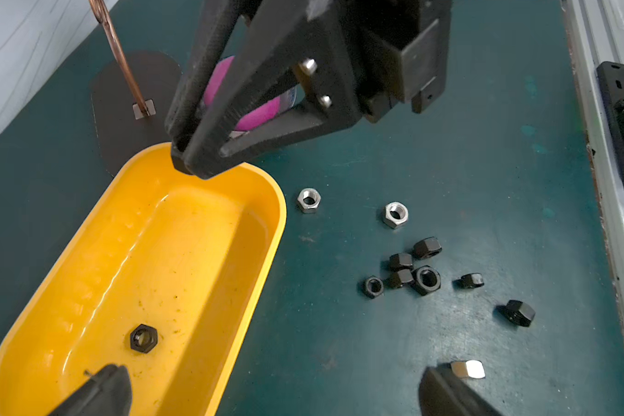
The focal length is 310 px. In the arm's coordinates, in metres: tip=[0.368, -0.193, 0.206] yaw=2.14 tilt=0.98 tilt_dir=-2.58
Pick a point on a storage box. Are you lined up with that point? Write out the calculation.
Storage box: pixel (277, 225)
Spot straight below the gripper: (274, 390)
Error right in the picture ≈ 0.003 m
Error up in the picture ≈ 0.120 m
Picture right, in the arm's axes = (cos(yaw), sin(yaw)) = (cos(2.14), sin(2.14)) = (-0.539, 0.842)
Picture up, in the arm's axes = (-sin(yaw), cos(yaw)) = (-0.842, -0.539)
Move = error right × picture right + error up × picture up = 0.003 × (-0.539, 0.842) + 0.120 × (-0.842, -0.539) = (-0.103, -0.062) m
New position = tip + move = (0.368, -0.193) + (-0.103, -0.062) = (0.265, -0.255) m
Distance to move = √((-0.103)² + (-0.062)²) = 0.120 m
Lined up (within 0.02 m)? 0.120 ≥ 0.02, so no
